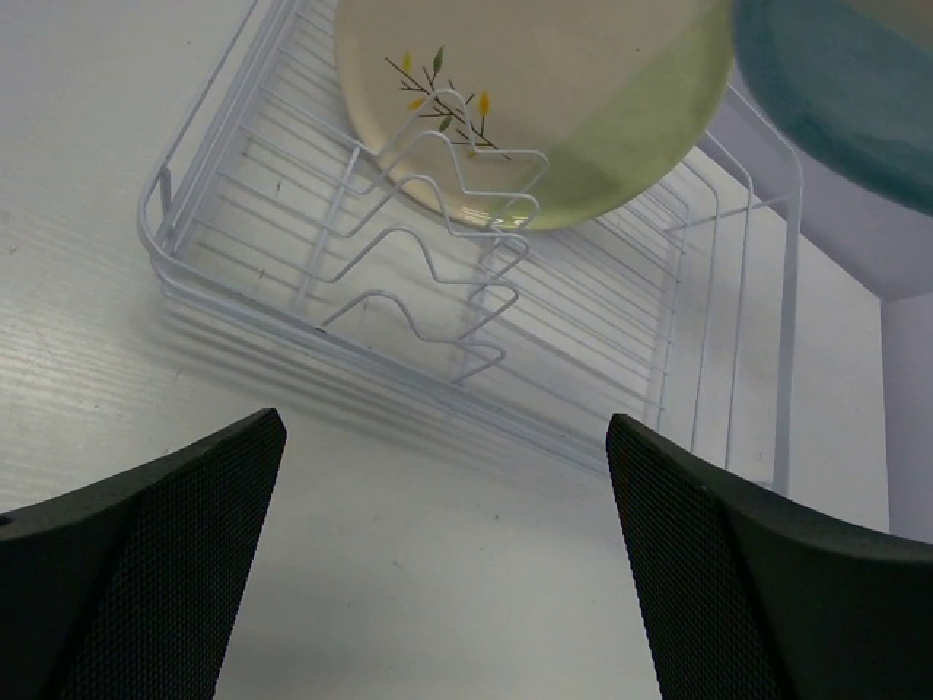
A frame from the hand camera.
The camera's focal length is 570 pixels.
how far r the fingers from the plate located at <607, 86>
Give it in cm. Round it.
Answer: Around 25 cm, I'd say.
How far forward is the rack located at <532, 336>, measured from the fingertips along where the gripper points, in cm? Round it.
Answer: 20 cm or so.
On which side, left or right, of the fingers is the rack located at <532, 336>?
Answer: Confirmed: right.
